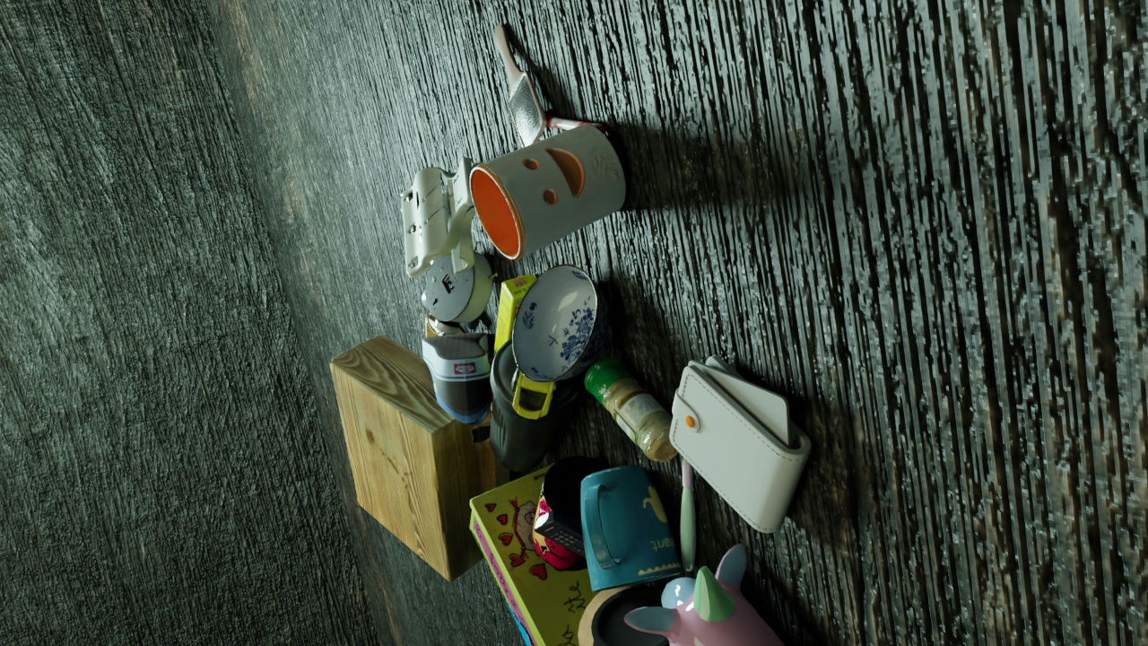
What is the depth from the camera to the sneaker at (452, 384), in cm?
101.2
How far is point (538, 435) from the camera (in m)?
0.853
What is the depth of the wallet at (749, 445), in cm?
60.8
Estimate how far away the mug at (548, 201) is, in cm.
68.6
